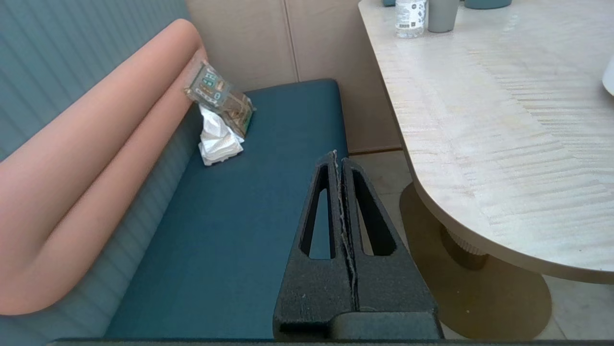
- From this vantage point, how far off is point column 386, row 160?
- Roughly 67.9 in
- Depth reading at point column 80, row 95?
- Roughly 26.4 in
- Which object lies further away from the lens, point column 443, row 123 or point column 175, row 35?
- Point column 175, row 35
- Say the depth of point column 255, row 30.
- Roughly 55.4 in
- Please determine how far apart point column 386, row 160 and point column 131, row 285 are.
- Roughly 53.0 in
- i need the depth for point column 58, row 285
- Roughly 21.4 in
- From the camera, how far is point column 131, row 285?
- Roughly 29.5 in
